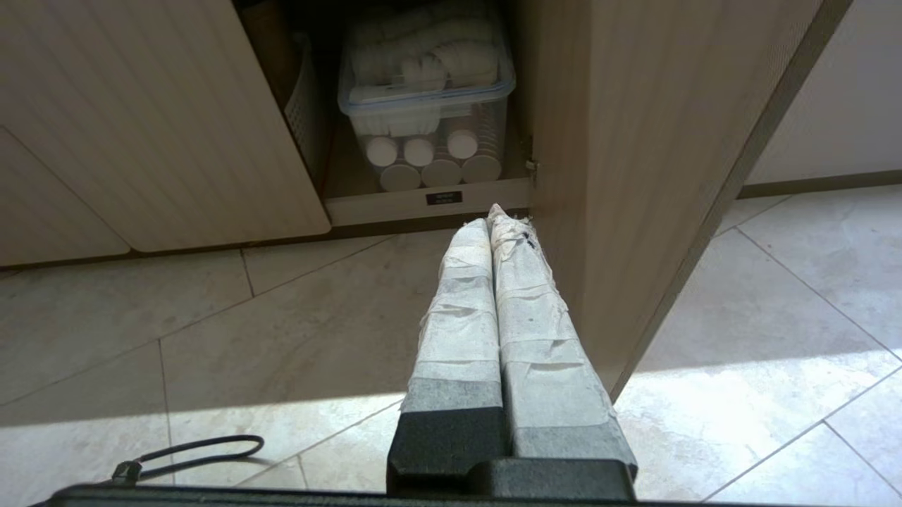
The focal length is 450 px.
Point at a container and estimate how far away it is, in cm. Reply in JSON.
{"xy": [427, 79], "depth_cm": 80.9}
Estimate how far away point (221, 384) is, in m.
0.789
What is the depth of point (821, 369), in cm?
71.1
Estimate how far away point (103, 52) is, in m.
0.597
